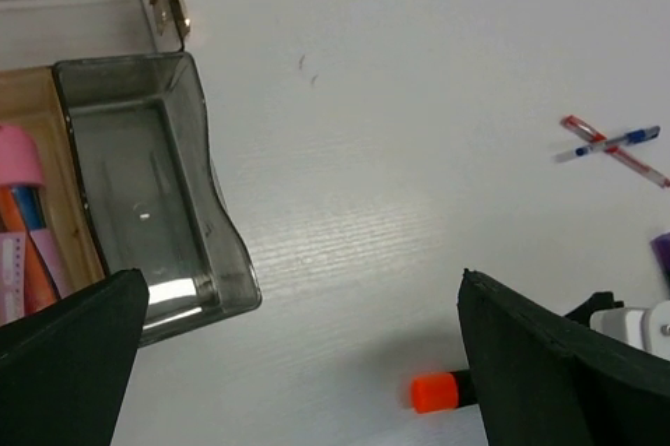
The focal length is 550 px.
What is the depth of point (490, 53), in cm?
50.8
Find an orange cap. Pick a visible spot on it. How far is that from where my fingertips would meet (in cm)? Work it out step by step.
Where the fingertips would meet: pixel (296, 284), depth ≈ 14.9 cm
Orange cap: pixel (432, 390), depth ≈ 40.7 cm
Ahead = object depth - fingertip depth = 40.7 - 14.9 = 25.8 cm
Right of the fingertips ≈ 9.0 cm
Down from the fingertips ≈ 11.1 cm
Distance = sqrt(ahead^2 + right^2 + down^2) = sqrt(25.8^2 + 9.0^2 + 11.1^2) = 29.5 cm
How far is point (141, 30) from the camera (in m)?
0.384
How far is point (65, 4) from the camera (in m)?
0.367
